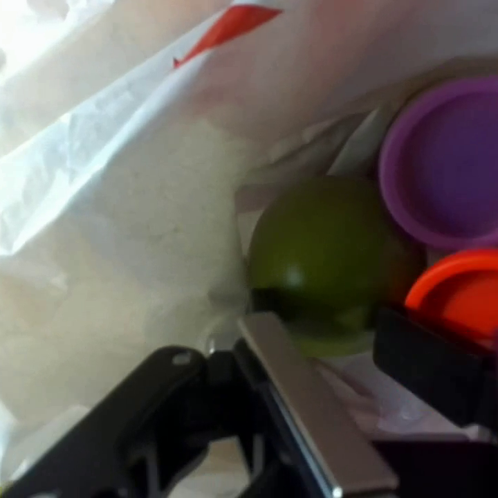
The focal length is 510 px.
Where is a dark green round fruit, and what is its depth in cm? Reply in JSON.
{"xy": [324, 238], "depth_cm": 15.0}
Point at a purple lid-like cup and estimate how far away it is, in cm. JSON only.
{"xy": [473, 162], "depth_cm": 13.8}
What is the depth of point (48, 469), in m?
0.080
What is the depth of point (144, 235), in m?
0.138
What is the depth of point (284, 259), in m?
0.155
